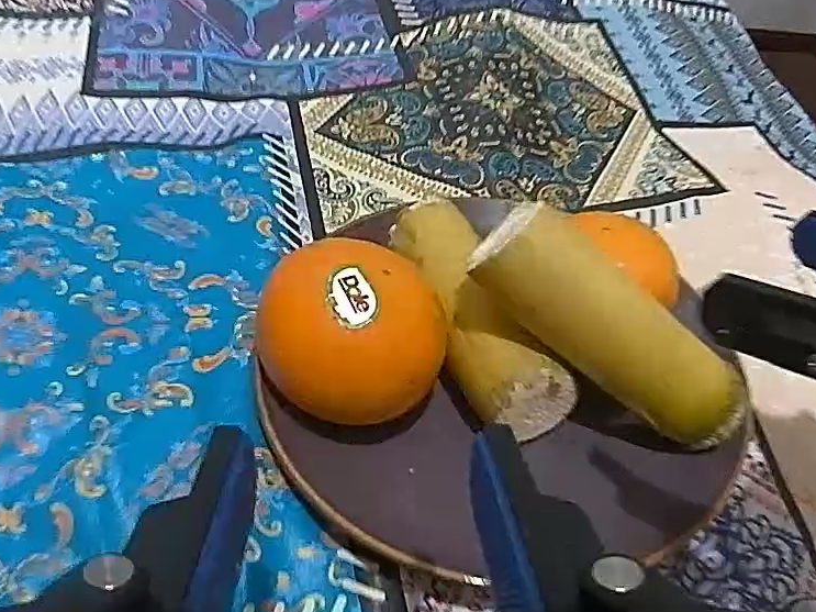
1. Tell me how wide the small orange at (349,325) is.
About 2.4 inches.
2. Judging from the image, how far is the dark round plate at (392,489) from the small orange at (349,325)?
About 2.4 inches.
